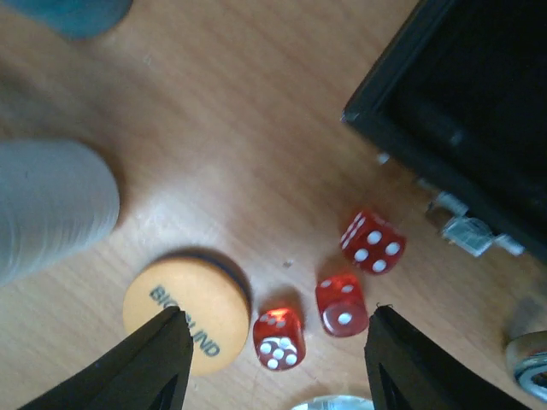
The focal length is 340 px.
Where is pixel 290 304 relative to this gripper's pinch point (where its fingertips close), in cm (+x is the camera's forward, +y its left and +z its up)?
(3.2, -0.5, -0.4)

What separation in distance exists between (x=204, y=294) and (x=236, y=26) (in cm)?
9.0

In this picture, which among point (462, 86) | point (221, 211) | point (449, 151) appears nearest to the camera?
point (449, 151)

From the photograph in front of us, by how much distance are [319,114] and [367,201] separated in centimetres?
3.4

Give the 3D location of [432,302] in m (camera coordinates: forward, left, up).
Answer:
(0.124, -0.059, -0.037)

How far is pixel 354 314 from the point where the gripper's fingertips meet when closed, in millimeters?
30

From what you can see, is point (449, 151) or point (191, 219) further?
point (191, 219)

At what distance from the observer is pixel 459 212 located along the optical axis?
8.3 cm

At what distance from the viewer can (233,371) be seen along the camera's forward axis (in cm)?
13.7

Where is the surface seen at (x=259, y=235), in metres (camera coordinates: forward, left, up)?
(0.122, 0.005, -0.011)

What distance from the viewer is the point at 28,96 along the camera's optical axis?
114 mm

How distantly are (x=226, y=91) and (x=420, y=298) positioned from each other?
101 millimetres

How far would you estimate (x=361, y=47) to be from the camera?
10.4cm

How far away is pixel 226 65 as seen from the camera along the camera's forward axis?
0.353 feet

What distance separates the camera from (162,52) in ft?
0.354

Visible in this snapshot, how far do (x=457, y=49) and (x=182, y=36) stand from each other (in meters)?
0.084

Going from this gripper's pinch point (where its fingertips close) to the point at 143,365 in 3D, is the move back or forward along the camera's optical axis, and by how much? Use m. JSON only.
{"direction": "back", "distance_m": 0.031}

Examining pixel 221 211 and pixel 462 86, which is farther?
pixel 221 211

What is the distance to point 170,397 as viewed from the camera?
0.262 feet

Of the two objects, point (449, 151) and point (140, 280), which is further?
point (140, 280)

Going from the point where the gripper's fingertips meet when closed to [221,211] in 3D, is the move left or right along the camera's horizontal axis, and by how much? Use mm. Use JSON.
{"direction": "left", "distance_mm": 20}

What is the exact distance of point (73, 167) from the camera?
0.100m

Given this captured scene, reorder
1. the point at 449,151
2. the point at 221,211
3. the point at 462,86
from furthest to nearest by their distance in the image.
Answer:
the point at 221,211
the point at 462,86
the point at 449,151

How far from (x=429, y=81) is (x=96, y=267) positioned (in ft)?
0.439

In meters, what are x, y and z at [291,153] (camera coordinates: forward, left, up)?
(0.113, -0.006, 0.017)

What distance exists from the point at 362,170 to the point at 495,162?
43mm

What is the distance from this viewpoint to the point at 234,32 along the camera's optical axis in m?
0.105
